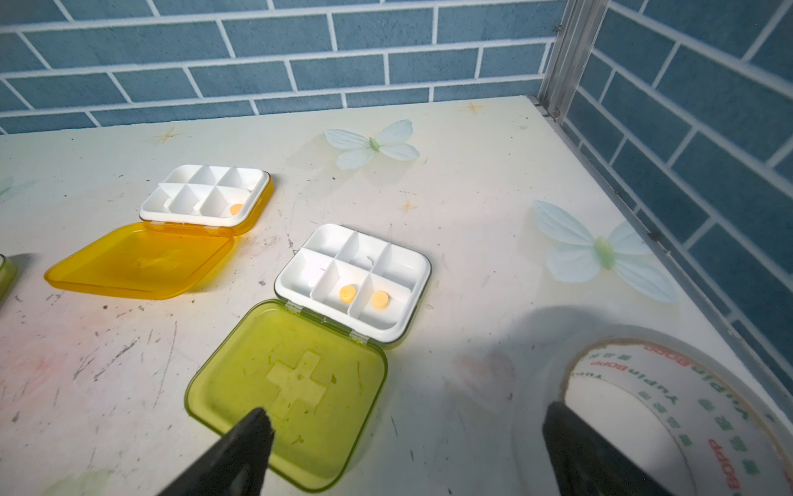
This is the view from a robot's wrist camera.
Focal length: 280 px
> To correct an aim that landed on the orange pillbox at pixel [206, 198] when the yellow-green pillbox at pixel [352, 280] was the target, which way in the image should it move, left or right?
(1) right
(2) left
(1)
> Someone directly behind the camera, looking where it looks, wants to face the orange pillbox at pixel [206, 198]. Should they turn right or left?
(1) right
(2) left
(2)
